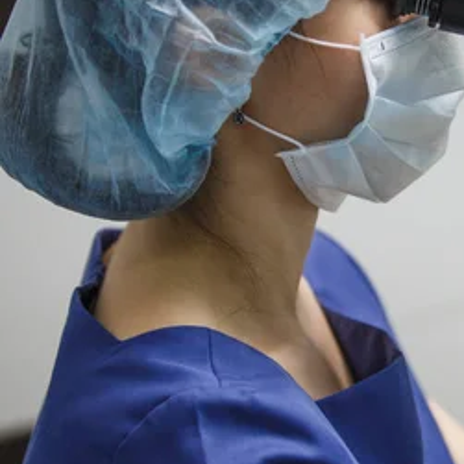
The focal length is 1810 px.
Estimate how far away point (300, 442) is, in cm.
95.5
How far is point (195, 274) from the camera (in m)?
1.008
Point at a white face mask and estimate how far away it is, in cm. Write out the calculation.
Location: (387, 121)
Edges: (315, 204), (451, 37)
Span in the image = √((451 − 315)² + (204 − 37)²) = 215 px
Physical span ≈ 12.2 cm
Distance from the camera = focal length × physical span ÷ span in the image = 1810 × 12.2 ÷ 215 = 102.7 cm
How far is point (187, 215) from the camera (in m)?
1.026
